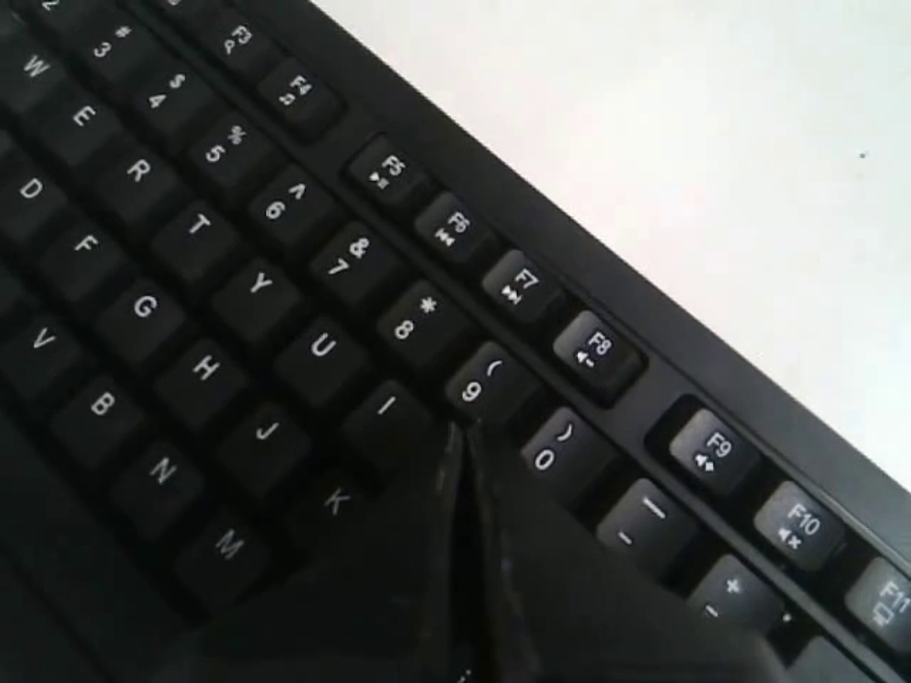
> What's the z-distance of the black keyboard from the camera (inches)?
I'd say 5.8 inches.
